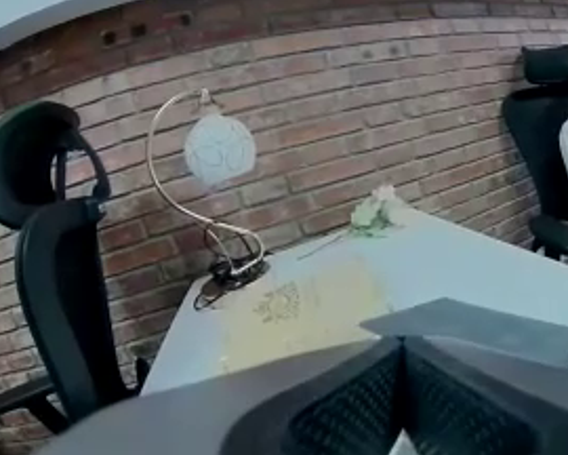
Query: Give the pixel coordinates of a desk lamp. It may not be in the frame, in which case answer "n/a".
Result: (215, 159)
